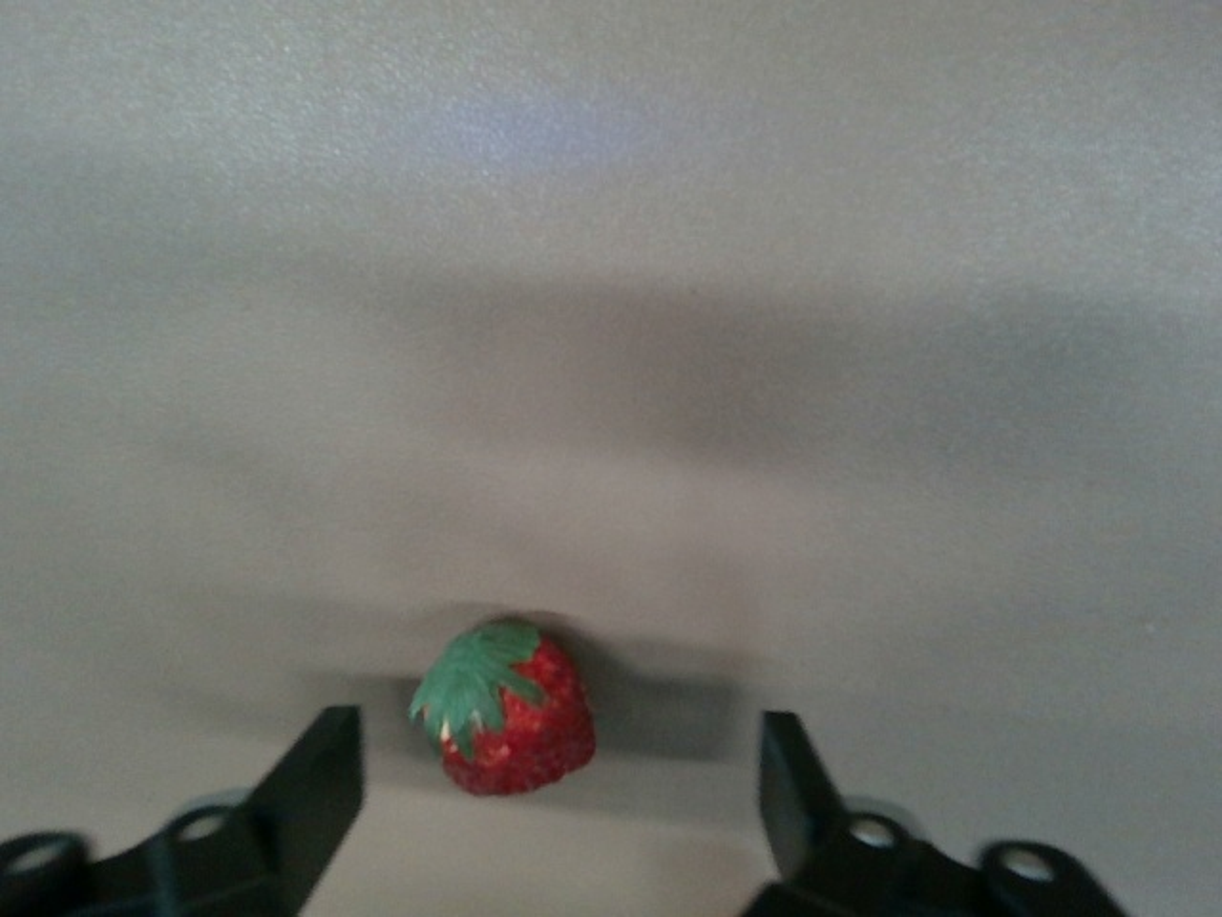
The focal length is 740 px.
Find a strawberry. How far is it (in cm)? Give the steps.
Position in the image: (503, 705)
Edges: (461, 634), (545, 785)
Span in the image = √((545 - 461)² + (785 - 634)²) = 173 px
Real span ≈ 3.2 cm
Depth = focal length × real span / span in the image = 740 × 3.2 / 173 = 13.7 cm
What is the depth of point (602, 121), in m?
0.124
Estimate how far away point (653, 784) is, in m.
0.164
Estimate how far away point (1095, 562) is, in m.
0.145
